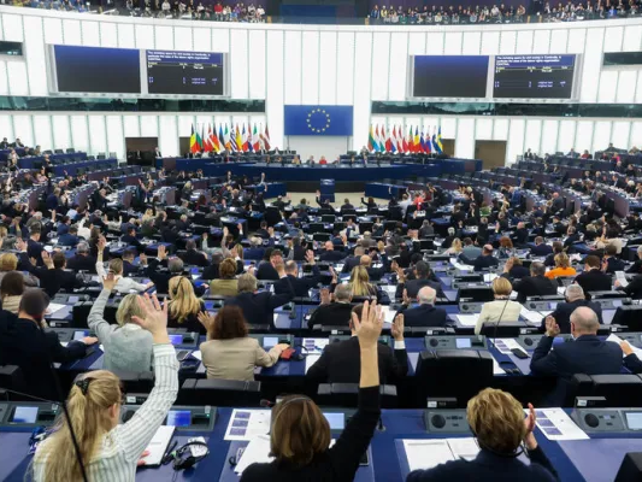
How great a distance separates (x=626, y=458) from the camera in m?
2.52

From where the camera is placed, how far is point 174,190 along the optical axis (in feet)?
66.7

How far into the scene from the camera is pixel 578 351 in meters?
4.48

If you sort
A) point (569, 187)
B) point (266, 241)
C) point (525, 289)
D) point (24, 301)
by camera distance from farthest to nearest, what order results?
point (569, 187) → point (266, 241) → point (525, 289) → point (24, 301)

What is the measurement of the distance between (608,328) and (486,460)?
4.20m

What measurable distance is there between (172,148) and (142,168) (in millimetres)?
5104

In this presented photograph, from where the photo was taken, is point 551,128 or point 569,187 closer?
point 569,187

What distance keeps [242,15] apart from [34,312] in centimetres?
2934

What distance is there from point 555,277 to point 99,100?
2492 centimetres

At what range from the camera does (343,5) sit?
108 feet

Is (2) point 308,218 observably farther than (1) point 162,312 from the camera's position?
Yes

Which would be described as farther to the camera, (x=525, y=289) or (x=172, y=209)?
(x=172, y=209)

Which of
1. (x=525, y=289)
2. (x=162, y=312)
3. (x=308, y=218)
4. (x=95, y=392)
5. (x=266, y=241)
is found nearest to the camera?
(x=95, y=392)

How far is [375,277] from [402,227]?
264 inches

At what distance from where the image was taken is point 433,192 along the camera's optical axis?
2011 centimetres

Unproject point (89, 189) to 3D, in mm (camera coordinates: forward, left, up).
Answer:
(18779, 7795, 1725)

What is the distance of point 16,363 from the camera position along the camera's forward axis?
4.37 m

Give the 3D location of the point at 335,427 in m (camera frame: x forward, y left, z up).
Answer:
(3.52, -0.09, -1.18)

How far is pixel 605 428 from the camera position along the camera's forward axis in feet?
11.9

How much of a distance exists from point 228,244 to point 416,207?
25.8 ft

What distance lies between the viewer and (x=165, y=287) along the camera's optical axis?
8299 millimetres

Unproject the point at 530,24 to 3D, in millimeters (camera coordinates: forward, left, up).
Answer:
(28123, -10645, 10980)

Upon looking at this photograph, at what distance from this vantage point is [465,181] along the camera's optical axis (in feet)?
81.3
